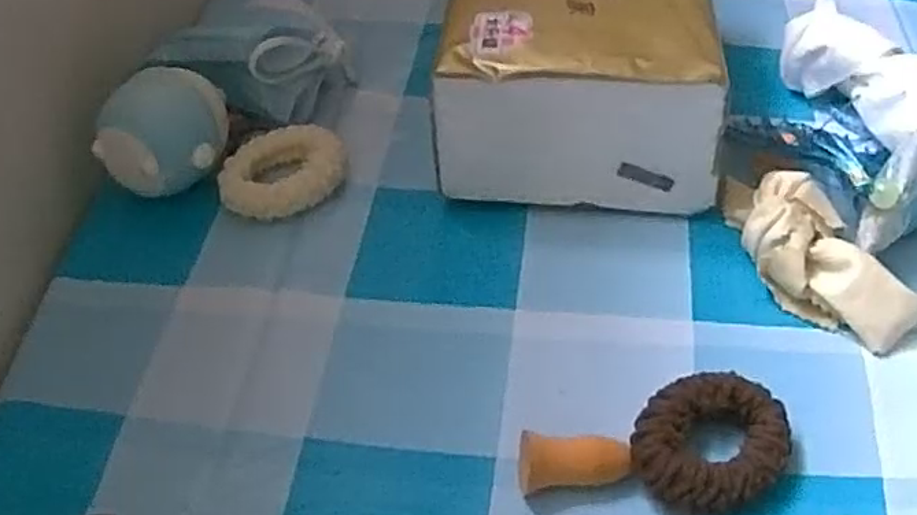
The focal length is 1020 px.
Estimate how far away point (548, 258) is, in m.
0.353
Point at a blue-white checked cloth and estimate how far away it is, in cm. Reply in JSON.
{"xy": [299, 407], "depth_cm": 30.9}
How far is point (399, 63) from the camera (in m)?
0.440
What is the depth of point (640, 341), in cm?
32.4
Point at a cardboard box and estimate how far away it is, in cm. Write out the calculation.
Pixel: (581, 80)
Edges: (438, 43), (724, 62)
Span in the image = √((724 - 438)² + (62 - 43)²) = 287 px
Actual span ≈ 9.6 cm
Distance from the camera = focal length × actual span / span in the image = 1020 × 9.6 / 287 = 34.1 cm
